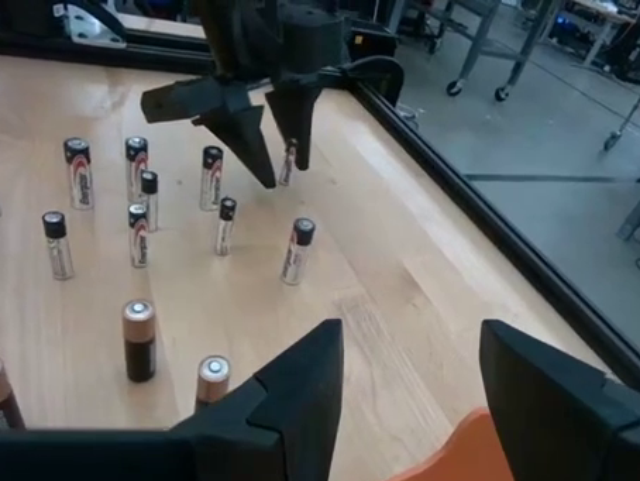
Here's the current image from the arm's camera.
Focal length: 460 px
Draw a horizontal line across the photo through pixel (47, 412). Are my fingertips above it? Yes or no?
Yes.
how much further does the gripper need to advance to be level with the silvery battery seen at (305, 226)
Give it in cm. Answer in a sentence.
Projected onto the approach axis, the distance from the fingertips to the silvery battery seen at (305, 226) comes to 16.8 centimetres.
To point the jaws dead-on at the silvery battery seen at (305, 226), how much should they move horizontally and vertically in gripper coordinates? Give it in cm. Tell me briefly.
Shift 5.0 centimetres left and 2.5 centimetres down.
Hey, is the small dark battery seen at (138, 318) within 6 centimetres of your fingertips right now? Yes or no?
no
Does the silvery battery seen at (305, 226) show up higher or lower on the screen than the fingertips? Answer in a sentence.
In the 2D image, the silvery battery seen at (305, 226) appears higher than the fingertips.
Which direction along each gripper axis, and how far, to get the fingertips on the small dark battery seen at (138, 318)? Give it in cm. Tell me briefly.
Shift 11.1 centimetres left, 3.8 centimetres down and 7.8 centimetres forward.
